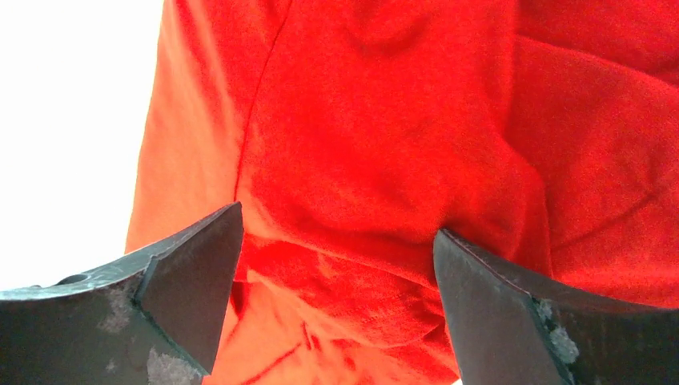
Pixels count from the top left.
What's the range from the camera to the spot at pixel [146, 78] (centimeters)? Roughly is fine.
Roughly 19 centimeters.

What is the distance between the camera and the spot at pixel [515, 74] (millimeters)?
Depth: 117 millimeters.

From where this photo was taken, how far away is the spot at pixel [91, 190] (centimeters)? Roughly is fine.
Estimated at 28 centimeters.

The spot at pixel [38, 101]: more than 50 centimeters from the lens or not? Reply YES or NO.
NO

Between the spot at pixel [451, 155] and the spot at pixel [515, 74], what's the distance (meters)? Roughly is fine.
Roughly 0.03 meters in a straight line.

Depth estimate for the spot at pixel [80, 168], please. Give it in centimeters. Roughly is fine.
It's roughly 27 centimeters from the lens.

